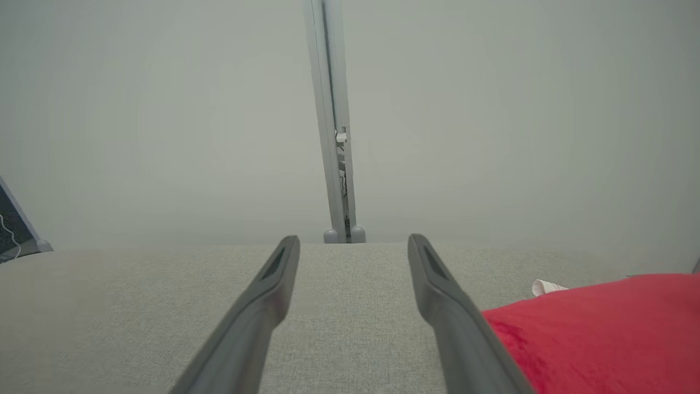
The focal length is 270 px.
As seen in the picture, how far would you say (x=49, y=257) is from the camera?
492 mm

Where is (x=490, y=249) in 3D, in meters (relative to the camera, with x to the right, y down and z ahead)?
(0.196, 0.048, 0.373)

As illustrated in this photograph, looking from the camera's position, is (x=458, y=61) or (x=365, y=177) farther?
(x=365, y=177)

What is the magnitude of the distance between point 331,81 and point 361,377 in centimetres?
56.8

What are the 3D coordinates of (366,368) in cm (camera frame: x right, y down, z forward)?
(1.3, 12.6, 22.2)

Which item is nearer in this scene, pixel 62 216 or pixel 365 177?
pixel 365 177

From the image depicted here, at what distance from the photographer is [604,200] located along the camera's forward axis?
618mm

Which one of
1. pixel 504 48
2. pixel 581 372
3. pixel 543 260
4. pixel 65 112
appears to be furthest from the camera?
pixel 65 112

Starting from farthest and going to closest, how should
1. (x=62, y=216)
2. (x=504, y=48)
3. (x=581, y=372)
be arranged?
(x=62, y=216)
(x=504, y=48)
(x=581, y=372)

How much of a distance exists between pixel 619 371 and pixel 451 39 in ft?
1.92

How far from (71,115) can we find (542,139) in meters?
1.13

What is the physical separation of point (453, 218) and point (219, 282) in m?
0.55

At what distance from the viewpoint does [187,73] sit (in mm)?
598

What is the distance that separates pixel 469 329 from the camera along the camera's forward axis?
0.07m

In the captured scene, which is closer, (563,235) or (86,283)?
(86,283)

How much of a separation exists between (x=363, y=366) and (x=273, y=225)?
565 millimetres

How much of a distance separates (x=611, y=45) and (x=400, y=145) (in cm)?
44.4

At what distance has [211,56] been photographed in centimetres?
58.1

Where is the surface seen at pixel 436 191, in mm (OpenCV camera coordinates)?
(210, -60, 658)

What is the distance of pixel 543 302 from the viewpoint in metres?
0.20

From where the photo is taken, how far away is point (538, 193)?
0.63 metres

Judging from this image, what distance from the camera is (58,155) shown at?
703 mm

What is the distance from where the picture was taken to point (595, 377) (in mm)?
152
